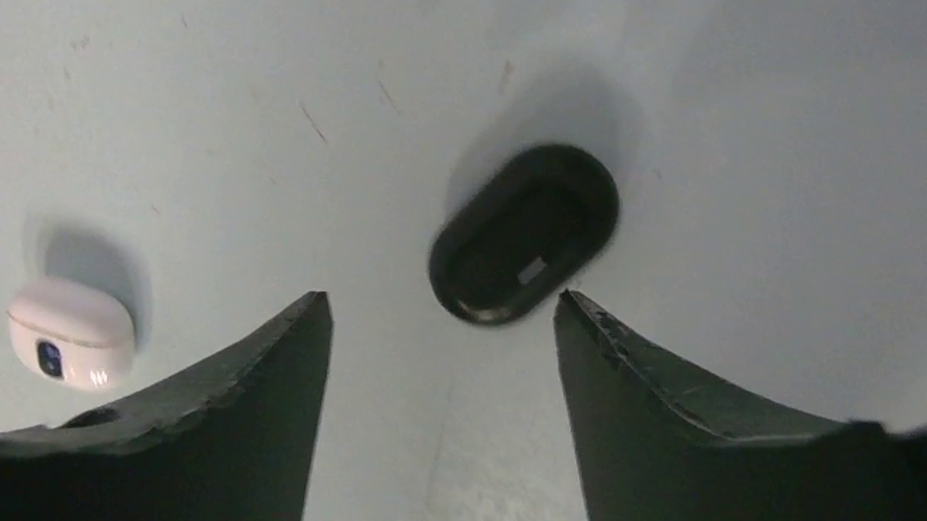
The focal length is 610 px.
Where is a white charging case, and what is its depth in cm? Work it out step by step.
Position in the image: (69, 321)
Edge pixels: (8, 313), (133, 354)
Size in the image = sqrt((133 - 8)^2 + (354 - 313)^2) = 132 px
Physical size: about 5.2 cm
Depth = focal length * physical size / size in the image = 610 * 5.2 / 132 = 24.0 cm
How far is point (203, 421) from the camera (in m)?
0.072
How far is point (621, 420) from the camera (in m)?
0.096
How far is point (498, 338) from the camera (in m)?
0.217
